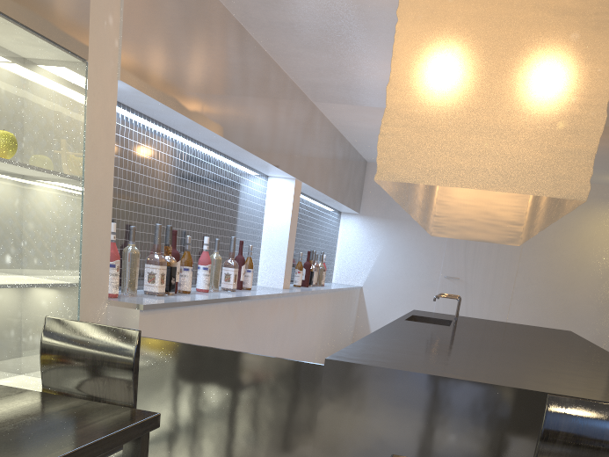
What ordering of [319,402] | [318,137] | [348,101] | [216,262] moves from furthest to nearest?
[318,137], [348,101], [216,262], [319,402]

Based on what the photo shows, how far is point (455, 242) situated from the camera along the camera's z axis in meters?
5.17

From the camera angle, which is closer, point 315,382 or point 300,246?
point 315,382

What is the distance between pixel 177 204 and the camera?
2484 millimetres

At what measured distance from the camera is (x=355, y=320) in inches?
207

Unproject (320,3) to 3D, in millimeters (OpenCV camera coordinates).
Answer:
(39, -566, 2272)

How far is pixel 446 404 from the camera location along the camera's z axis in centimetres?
150

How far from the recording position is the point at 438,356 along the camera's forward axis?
1885mm

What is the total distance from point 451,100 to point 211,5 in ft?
2.98

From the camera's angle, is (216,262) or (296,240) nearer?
(216,262)

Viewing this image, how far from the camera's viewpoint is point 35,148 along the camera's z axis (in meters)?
1.45

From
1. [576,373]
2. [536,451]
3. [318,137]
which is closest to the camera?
[536,451]

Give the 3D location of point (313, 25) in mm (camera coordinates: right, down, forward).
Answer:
(22, -560, 2472)

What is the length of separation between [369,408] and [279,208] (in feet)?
6.52

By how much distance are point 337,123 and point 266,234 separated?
33.0 inches

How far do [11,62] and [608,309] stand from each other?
4.41m

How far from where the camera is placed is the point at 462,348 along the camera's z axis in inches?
85.8

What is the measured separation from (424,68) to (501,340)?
4.22 feet

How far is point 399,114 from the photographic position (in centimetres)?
168

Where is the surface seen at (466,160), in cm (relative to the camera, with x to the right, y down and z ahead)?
(33, -13, 164)

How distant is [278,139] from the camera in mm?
3091

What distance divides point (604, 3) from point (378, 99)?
5.87 ft

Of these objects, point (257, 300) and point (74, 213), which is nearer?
point (74, 213)
